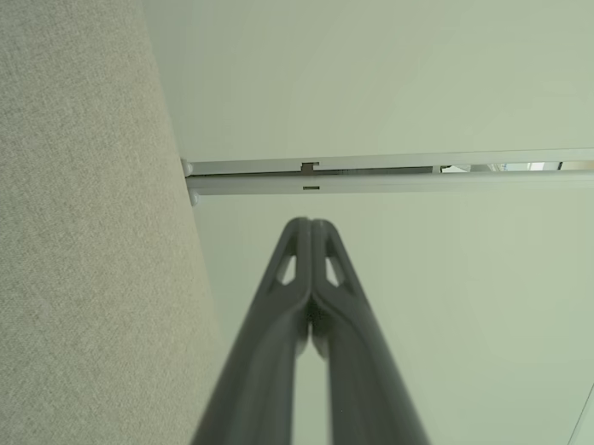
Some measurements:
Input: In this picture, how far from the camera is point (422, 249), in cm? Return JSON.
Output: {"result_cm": 94.1}
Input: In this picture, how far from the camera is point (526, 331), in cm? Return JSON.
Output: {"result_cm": 104.7}
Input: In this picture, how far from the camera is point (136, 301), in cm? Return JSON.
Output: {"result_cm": 33.1}
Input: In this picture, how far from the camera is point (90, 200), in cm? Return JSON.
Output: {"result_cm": 27.1}
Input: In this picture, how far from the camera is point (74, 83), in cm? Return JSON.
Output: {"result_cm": 25.5}
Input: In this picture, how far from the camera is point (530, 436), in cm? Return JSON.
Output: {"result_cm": 123.2}
